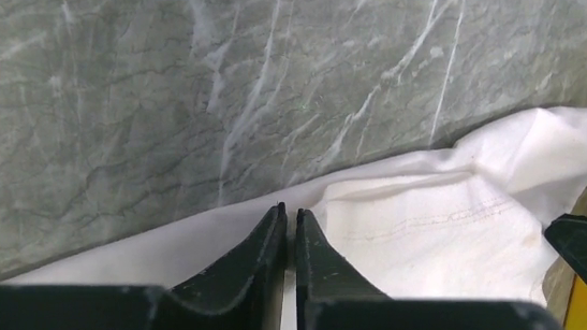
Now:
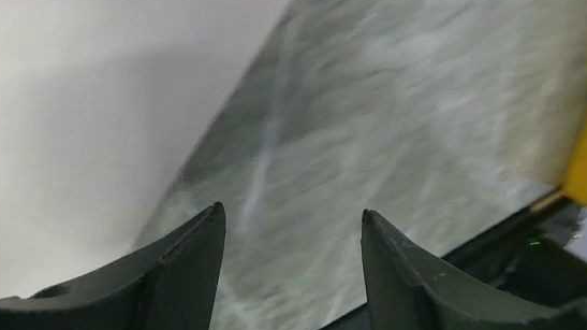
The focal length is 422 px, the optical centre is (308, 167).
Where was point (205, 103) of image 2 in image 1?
out of view
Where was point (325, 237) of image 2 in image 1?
out of view
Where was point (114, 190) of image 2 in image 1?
out of view
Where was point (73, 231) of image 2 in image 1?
out of view
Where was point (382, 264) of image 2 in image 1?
on the gripper
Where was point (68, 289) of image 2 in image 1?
on the gripper
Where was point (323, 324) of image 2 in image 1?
out of view
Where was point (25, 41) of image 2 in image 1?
out of view
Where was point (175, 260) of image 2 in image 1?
on the gripper
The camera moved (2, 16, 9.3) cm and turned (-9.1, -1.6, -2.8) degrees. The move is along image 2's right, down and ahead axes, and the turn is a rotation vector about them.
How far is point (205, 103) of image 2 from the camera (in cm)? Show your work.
Match in image 1: out of view, so can't triangulate
Depth by eye ~ 15.6 cm
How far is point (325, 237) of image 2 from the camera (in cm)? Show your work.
Match in image 1: out of view, so can't triangulate
Depth by eye ~ 22.7 cm
